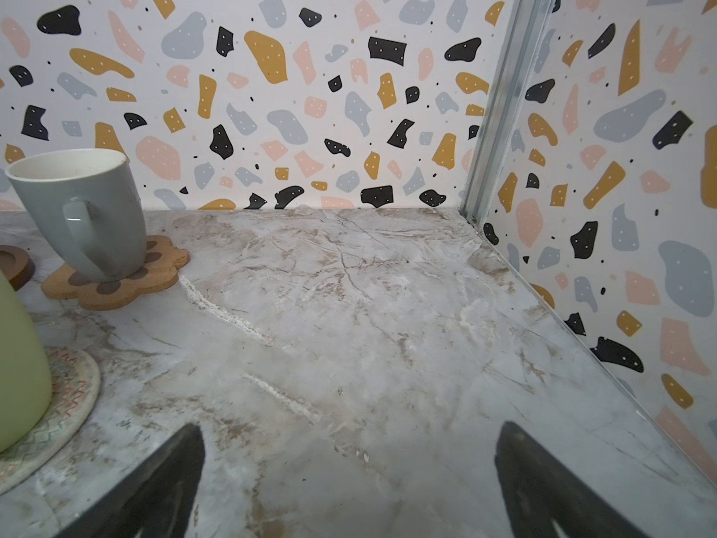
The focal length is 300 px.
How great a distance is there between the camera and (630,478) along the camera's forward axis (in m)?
0.20

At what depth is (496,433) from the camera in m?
0.21

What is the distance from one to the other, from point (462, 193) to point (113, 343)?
520mm

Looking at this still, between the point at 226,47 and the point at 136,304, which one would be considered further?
the point at 226,47

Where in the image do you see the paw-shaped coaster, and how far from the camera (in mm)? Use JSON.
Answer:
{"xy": [113, 290], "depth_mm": 281}

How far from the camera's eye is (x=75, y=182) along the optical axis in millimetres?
227

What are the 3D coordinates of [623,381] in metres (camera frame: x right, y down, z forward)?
(0.267, 0.107, 0.313)

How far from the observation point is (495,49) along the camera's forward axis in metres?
0.43

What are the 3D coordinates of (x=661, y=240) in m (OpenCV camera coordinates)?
(0.271, -0.024, 0.279)

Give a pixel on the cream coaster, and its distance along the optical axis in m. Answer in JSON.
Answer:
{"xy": [43, 419], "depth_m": 0.188}

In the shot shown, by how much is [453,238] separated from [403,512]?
32.1 centimetres

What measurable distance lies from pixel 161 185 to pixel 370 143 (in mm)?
326

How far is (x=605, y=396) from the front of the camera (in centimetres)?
24.2

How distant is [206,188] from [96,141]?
14.7 centimetres

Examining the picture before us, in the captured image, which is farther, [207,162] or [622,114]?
[207,162]

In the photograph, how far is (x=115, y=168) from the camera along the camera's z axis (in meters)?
0.25

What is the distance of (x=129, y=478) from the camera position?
0.227 feet

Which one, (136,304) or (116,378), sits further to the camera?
(136,304)

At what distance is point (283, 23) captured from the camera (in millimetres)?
377
